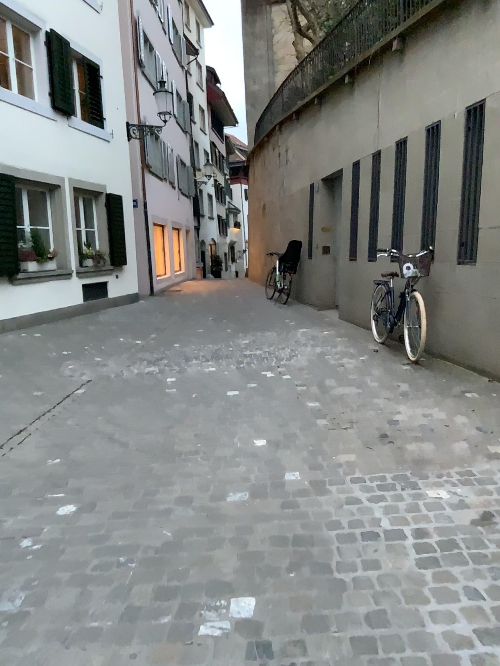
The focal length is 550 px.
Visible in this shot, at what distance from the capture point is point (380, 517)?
8.08 feet

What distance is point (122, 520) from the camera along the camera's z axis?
2.63 m

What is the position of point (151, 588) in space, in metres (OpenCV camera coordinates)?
(-0.37, 0.99, 2.09)

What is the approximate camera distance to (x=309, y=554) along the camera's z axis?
7.32ft

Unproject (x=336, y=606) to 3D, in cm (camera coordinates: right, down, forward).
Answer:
(30, 97, 191)

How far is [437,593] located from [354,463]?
116 cm

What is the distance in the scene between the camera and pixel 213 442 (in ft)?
11.7

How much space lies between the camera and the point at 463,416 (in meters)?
3.68

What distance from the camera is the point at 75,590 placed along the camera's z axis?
2.11 meters

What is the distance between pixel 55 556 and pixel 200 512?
669mm

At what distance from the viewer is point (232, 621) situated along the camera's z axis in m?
1.88

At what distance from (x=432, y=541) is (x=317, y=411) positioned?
5.99 feet

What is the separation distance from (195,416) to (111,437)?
24.9 inches

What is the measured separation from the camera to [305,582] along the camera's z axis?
2.05m

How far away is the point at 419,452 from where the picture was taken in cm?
314

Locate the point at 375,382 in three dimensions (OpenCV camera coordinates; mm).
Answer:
(1055, 475, 4637)

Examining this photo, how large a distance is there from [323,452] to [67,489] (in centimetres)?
145
